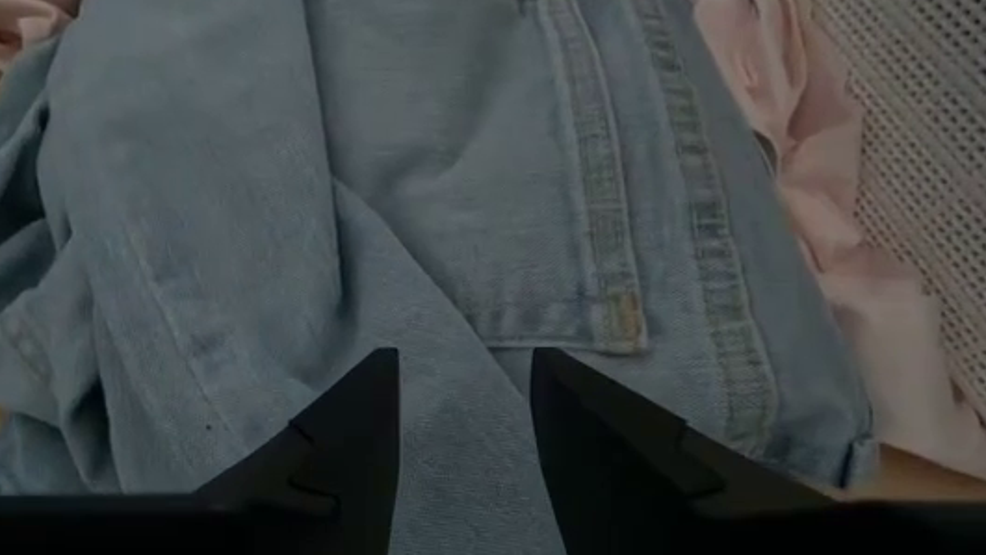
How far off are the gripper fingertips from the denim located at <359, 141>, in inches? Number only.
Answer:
4.1
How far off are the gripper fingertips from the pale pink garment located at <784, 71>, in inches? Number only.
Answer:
6.8
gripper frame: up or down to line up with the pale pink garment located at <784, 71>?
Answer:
up
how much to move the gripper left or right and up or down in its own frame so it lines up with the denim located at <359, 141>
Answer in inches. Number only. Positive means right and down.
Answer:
-1.0, -1.0
